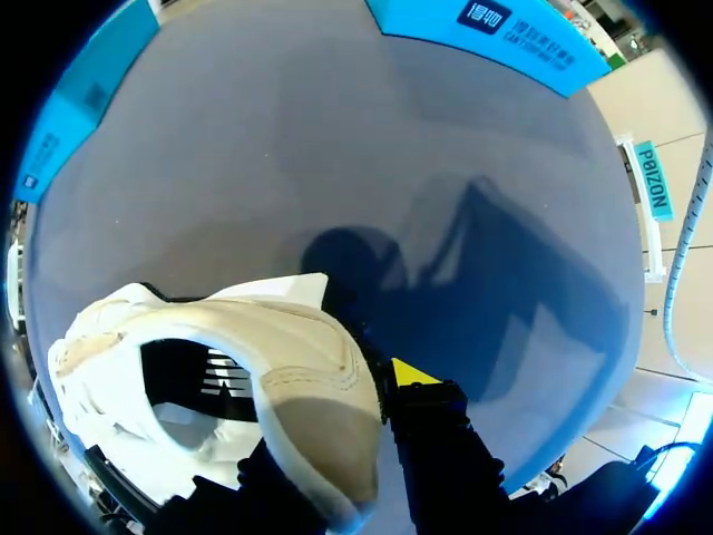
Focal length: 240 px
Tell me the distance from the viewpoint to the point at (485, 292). 17cm
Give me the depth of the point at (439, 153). 17cm
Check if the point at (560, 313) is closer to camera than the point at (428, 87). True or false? false
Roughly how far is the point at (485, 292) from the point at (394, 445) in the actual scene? 15cm
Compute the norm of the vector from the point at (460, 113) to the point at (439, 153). 6cm
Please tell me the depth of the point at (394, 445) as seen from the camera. 16cm
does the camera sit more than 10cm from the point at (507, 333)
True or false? true
